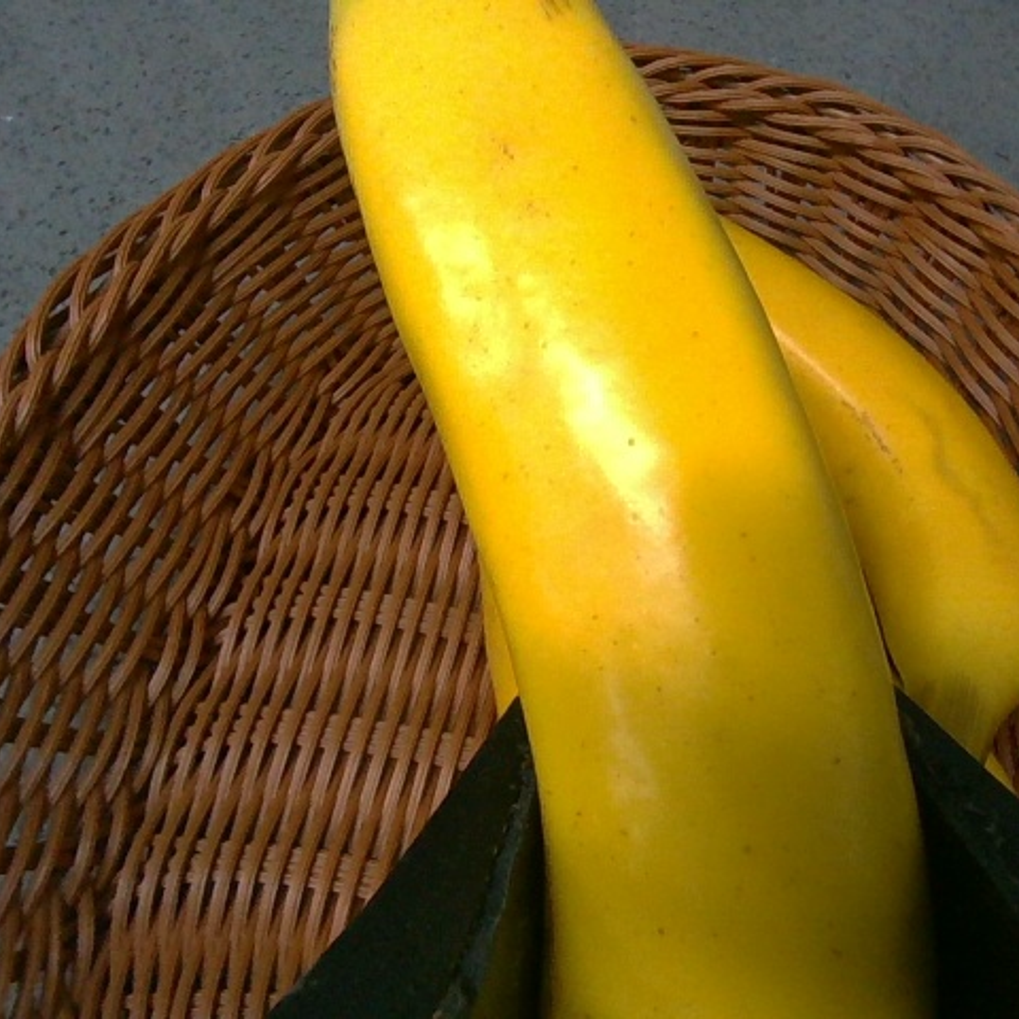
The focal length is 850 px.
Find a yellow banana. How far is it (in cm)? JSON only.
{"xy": [625, 468], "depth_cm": 7.3}
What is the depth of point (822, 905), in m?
0.070
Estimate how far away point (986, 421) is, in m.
0.214
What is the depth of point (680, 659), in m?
0.071
